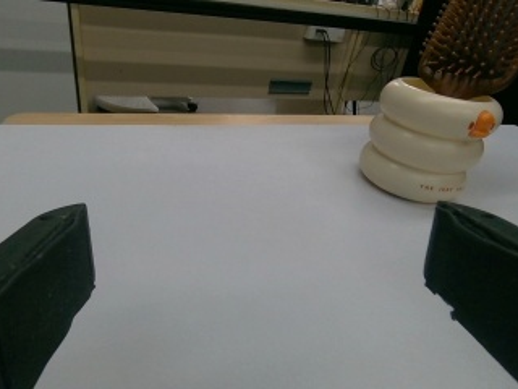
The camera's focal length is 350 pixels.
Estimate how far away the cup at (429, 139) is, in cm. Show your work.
Actual size ~ 9.6 cm
Edges: (411, 200), (444, 95)
Apparent size = sqrt((444 - 411)**2 + (200 - 95)**2) = 110 px
Distance = focal length * actual size / apparent size = 350 * 9.6 / 110 = 30.5 cm
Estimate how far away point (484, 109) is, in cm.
28.5
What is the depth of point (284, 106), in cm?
165.3
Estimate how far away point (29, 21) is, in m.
1.152
